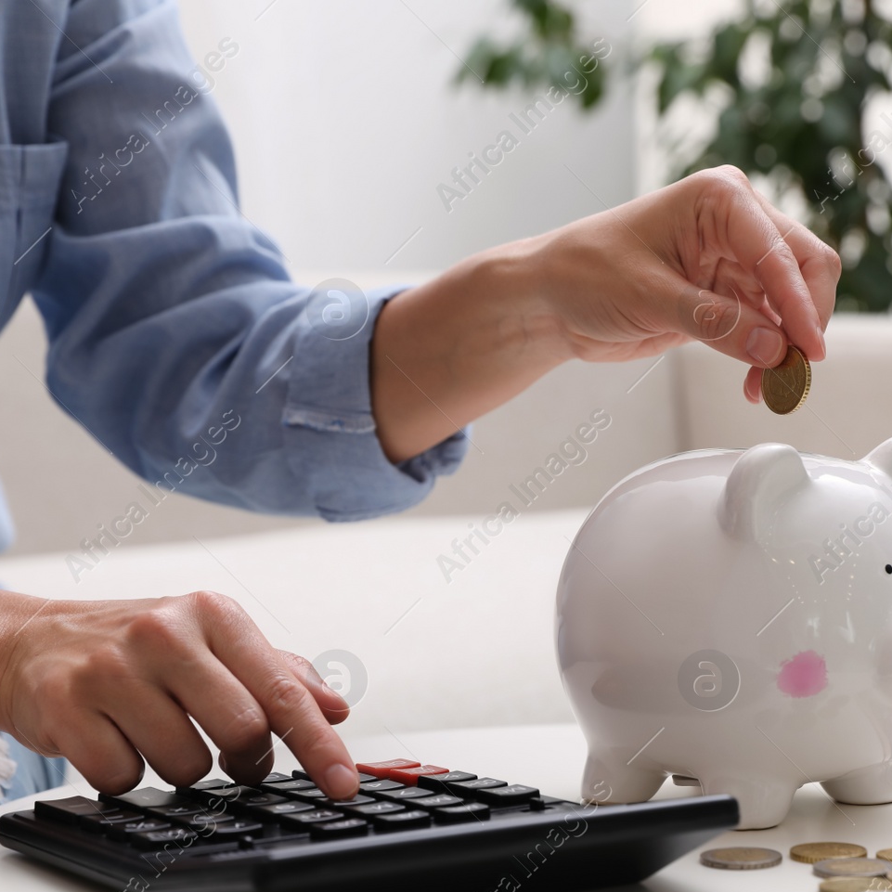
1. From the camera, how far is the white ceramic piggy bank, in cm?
60.6 cm
